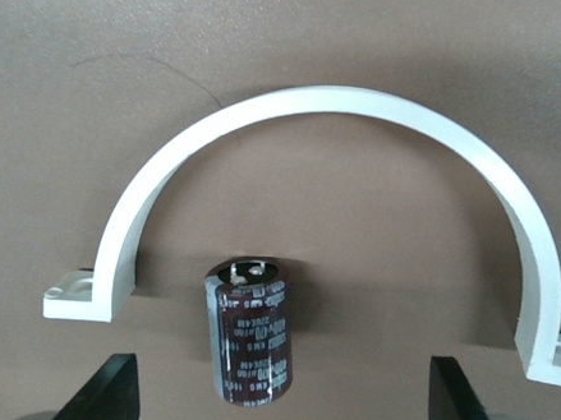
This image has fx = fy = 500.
Camera distance of the point at 537,373, in centimeters?
Depth: 16.7 centimetres.
the depth at the point at 533,0, in centimeters?
Looks like 15.4 centimetres.
How far does the point at 138,338 lie from the point of view of this shot, in centimeters?
Close to 21.0 centimetres.
From the camera, how far is the point at 297,270, in centimeters?
It's 19.3 centimetres away.
I'd like the distance from the camera to the point at 532,261. (Unit: centimeters)
The depth is 16.0 centimetres.
